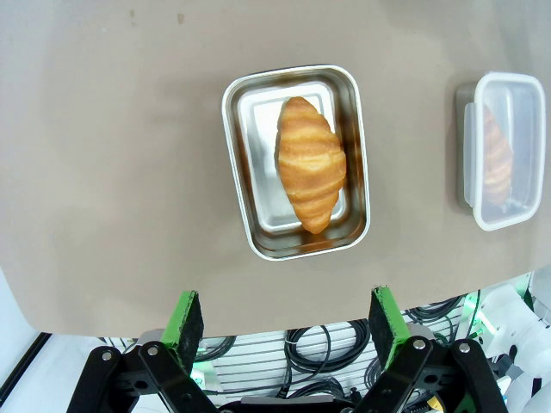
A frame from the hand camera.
Query: how long the bread at 311,155 in real life
[millimetres] Roughly is fine. Just the number.
Result: 136
Query: how wide the bread at 311,155 is, in millimetres? Roughly is fine. Just the number.
Result: 67
Query: From this vantage point, how far off is the container at 500,109, in millimetres? Roughly is fine. Just the number.
Result: 332
Query: Can you tell how far the bread at 311,155 is from the camera, in millimetres? Roughly is fine. Just the number.
Result: 293
Query: Tell me the distance between the container at 500,109 and the bread at 311,155. [millimetres] Roughly is fine. Just the number.
Result: 290
